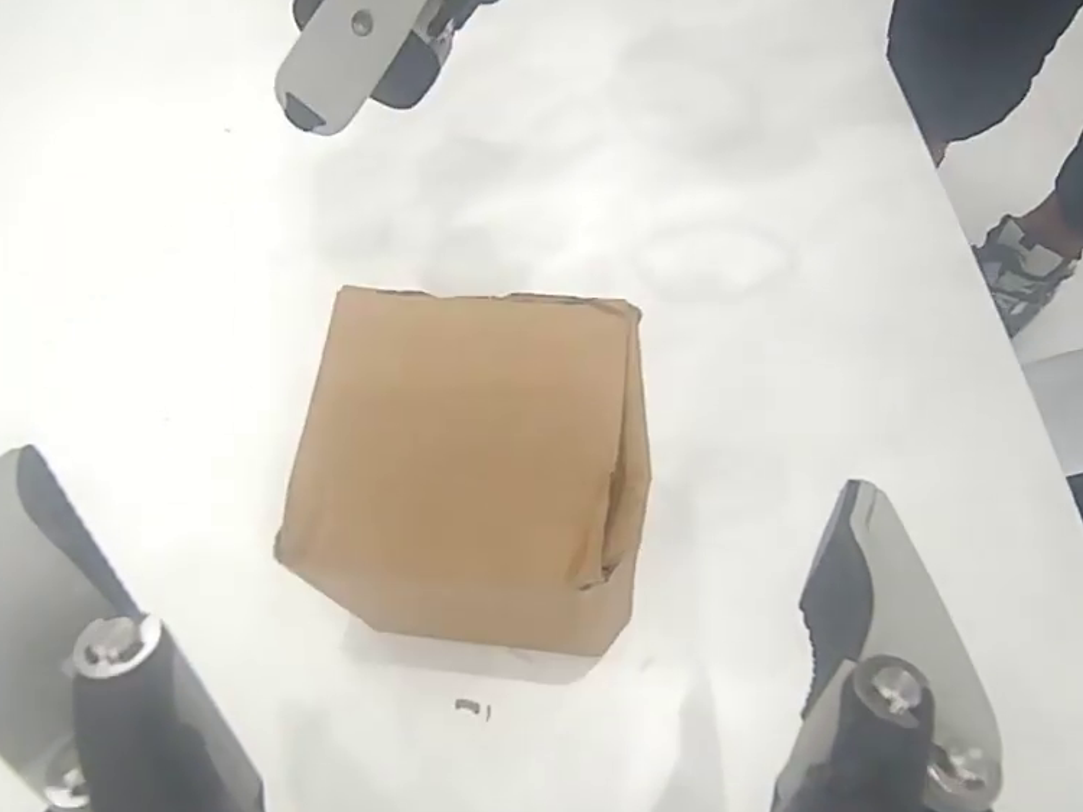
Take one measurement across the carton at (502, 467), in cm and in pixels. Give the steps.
Actual size ≈ 8.6 cm
Edge pixels: (299, 442), (648, 485)
Size in pixels = sqrt((648 - 299)^2 + (485 - 442)^2) = 352 px
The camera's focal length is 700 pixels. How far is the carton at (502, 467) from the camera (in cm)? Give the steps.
Distance from the camera = focal length * actual size / size in pixels = 700 * 8.6 / 352 = 17.1 cm
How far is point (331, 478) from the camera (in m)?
0.168
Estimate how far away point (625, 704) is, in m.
0.217
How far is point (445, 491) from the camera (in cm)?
16.3
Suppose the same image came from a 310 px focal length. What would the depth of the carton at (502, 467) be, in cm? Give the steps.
Distance from the camera = focal length * actual size / size in pixels = 310 * 8.6 / 352 = 7.6 cm
